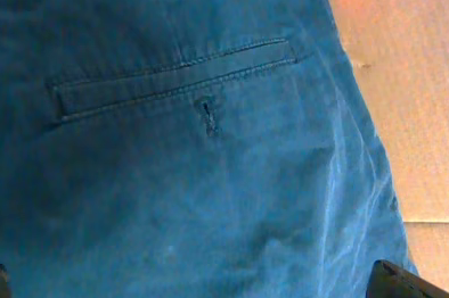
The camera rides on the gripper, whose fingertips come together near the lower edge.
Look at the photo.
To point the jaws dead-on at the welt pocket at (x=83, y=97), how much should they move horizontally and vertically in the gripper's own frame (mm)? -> 41mm to the left / 32mm up
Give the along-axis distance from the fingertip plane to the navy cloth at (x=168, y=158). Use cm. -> approximately 7.9cm
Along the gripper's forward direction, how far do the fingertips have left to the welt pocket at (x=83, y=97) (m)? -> approximately 0.072m
